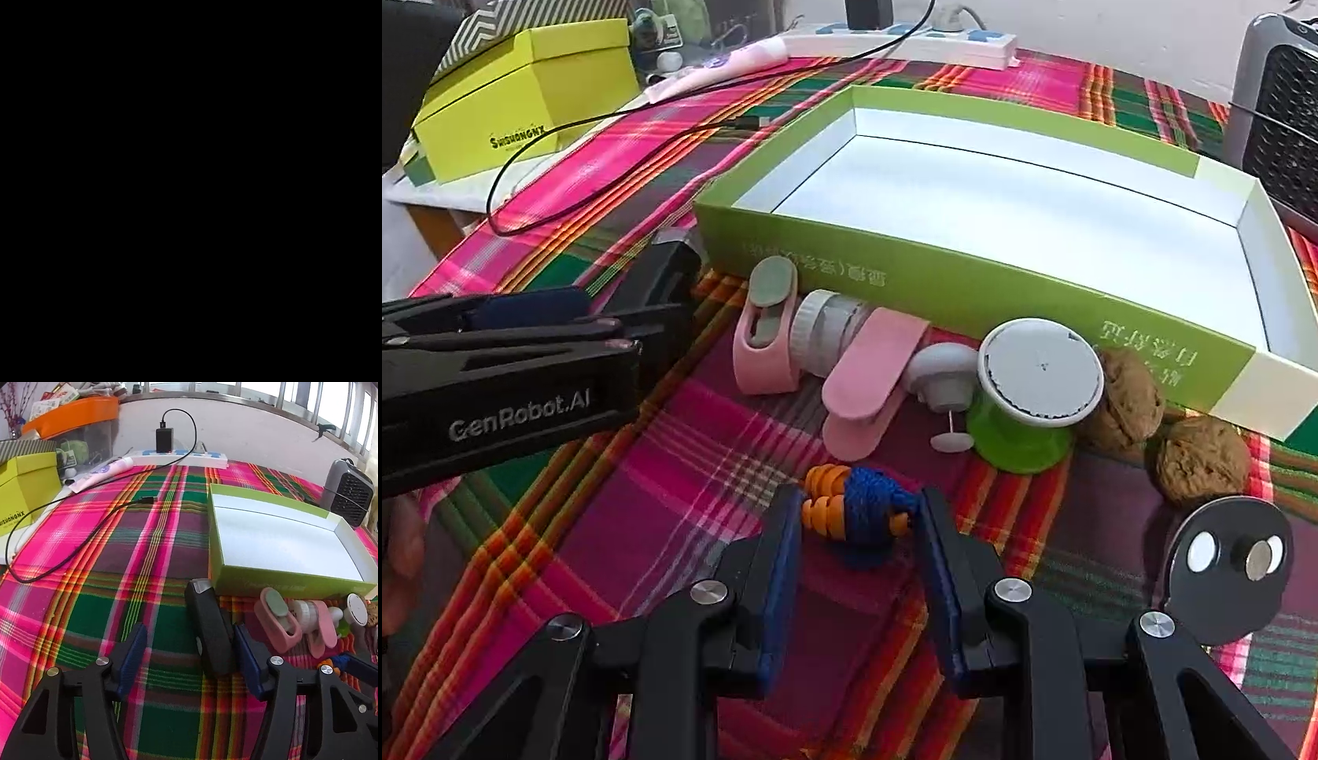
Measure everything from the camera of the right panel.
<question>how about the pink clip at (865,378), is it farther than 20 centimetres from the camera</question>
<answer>no</answer>
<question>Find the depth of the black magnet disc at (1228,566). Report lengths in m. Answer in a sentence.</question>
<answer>From where the picture was taken, the black magnet disc at (1228,566) is about 0.089 metres away.</answer>
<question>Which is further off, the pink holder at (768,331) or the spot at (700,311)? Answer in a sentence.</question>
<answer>Seen from the camera, of the pink holder at (768,331) and the spot at (700,311) the further one is the spot at (700,311).</answer>
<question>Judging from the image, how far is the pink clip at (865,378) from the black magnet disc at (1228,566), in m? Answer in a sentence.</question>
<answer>The distance from the pink clip at (865,378) to the black magnet disc at (1228,566) is 0.112 metres.</answer>
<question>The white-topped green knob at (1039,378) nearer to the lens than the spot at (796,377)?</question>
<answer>yes</answer>
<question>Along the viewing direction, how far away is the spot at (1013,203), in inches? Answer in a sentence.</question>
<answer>The range from the camera to the spot at (1013,203) is 8.4 inches.</answer>
